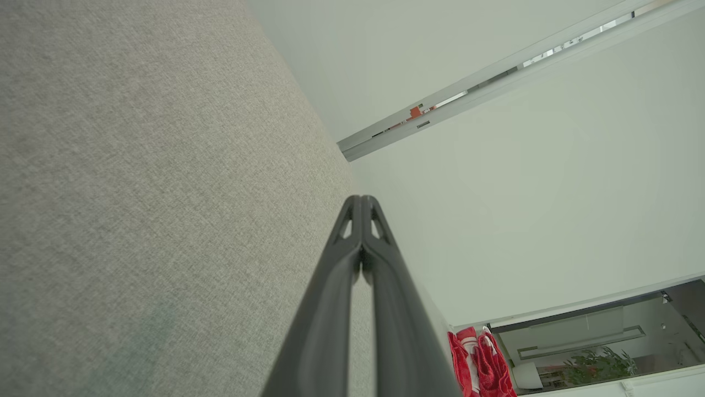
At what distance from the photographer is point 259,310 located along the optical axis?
0.186m

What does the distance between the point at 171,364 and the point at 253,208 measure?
0.111m

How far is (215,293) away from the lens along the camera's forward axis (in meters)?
0.164

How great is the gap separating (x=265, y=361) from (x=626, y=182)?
0.989 metres

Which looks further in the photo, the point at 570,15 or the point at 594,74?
the point at 594,74

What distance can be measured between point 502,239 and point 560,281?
30.9 centimetres

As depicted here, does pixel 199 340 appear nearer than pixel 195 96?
Yes

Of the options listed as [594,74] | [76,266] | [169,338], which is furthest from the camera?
[594,74]

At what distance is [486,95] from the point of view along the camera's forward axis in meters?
0.660

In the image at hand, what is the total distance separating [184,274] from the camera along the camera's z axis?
0.502 ft

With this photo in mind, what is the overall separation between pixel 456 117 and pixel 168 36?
25.37 inches

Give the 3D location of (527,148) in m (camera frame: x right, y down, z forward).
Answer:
(0.466, -0.109, 0.711)

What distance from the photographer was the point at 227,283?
17.3cm

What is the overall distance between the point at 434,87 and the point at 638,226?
76.9 centimetres

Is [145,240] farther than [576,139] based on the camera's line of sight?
No

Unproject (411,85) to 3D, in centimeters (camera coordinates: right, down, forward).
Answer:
(14.5, -26.0, 66.8)

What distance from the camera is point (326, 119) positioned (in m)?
0.743

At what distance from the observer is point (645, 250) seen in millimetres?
821

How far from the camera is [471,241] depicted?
90.0cm

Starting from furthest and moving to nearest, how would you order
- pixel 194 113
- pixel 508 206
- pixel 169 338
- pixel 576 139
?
pixel 508 206, pixel 576 139, pixel 194 113, pixel 169 338

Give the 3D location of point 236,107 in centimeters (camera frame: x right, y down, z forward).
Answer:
(-10.5, -7.5, 24.2)

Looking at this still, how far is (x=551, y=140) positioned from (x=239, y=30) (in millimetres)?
757

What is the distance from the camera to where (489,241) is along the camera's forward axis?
0.890 meters
